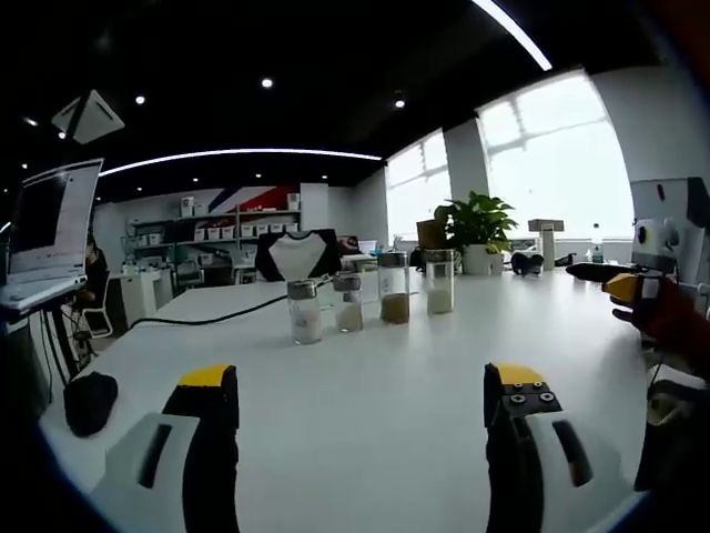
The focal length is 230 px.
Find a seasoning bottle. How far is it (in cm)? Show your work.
Location: (393, 263)
Opposite edges: (378, 287), (408, 287)
Size in pixels = 408 - 378 = 30 px
Actual size ≈ 5.1 cm
Depth = focal length × actual size / size in pixels = 230 × 5.1 / 30 = 39.1 cm
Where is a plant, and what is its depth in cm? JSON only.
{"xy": [479, 221], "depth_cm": 89.0}
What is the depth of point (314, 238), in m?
1.253
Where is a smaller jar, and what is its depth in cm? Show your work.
Location: (439, 260)
Opposite edges: (425, 282), (453, 282)
Size in pixels = 453 - 425 = 28 px
Actual size ≈ 5.4 cm
Depth = focal length × actual size / size in pixels = 230 × 5.4 / 28 = 44.4 cm
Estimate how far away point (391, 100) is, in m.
2.637
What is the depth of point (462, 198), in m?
2.765
